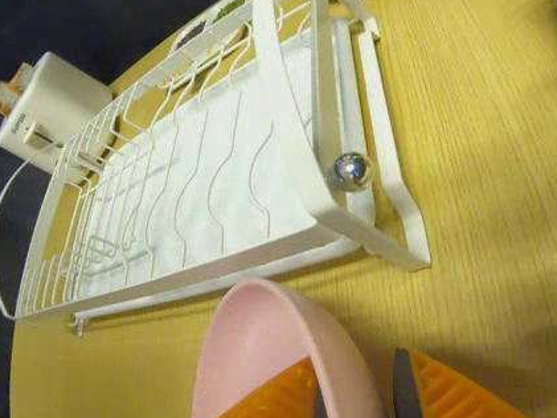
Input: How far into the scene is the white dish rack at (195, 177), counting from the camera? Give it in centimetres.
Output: around 38.5 centimetres
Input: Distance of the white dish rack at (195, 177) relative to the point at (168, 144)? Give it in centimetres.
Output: around 8.9 centimetres
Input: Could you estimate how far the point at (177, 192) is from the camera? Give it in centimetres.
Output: around 39.1 centimetres
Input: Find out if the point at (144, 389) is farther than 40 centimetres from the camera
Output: no
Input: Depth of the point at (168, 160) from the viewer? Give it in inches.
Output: around 17.0 inches
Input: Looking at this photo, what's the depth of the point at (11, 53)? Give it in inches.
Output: around 26.6 inches
